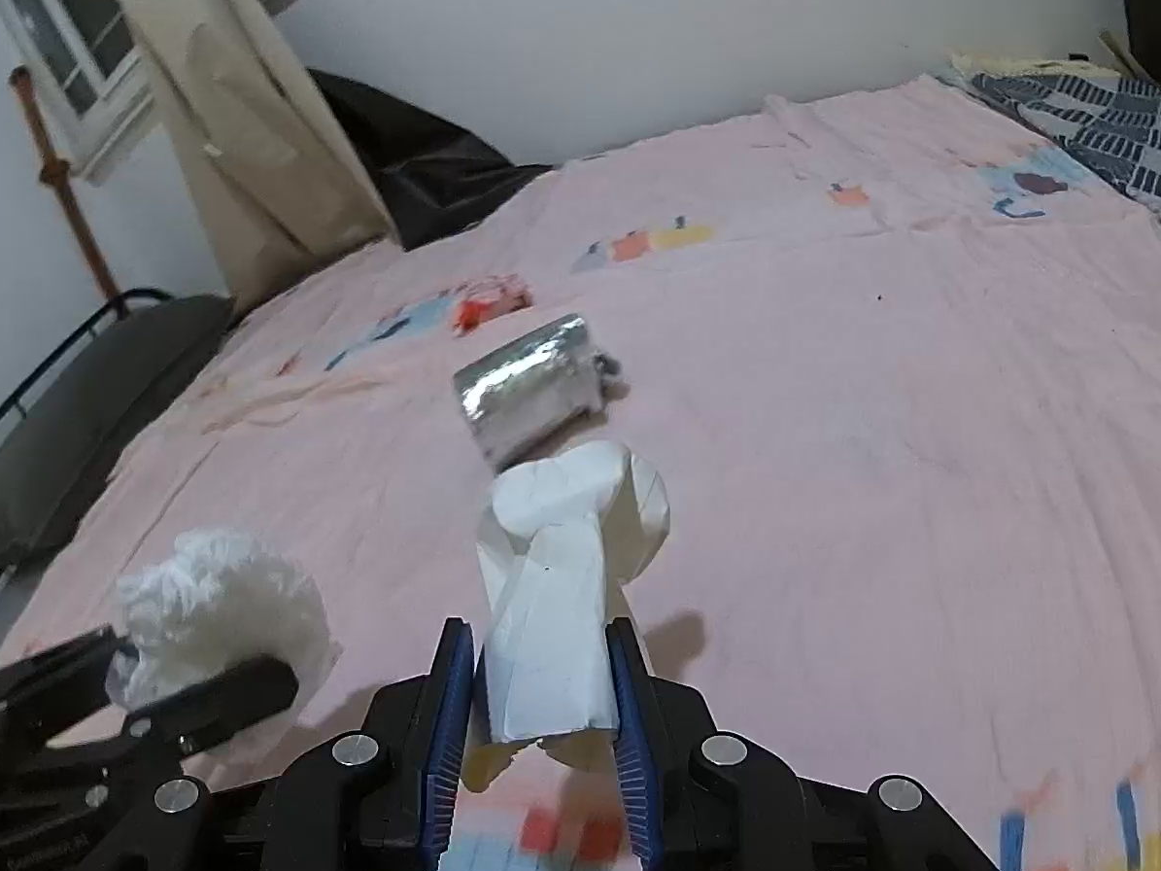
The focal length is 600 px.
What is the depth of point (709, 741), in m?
0.077
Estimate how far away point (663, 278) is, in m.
0.388
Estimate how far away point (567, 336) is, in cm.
28.9
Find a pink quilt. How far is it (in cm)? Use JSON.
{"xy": [984, 459], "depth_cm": 18.4}
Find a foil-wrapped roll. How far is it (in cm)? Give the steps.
Pixel: (520, 393)
Edge pixels: (470, 425), (599, 352)
Span in pixels = sqrt((599 - 470)^2 + (425 - 352)^2) = 148 px
Real span: about 7.3 cm
Distance = focal length * real span / span in pixels = 600 * 7.3 / 148 = 29.6 cm
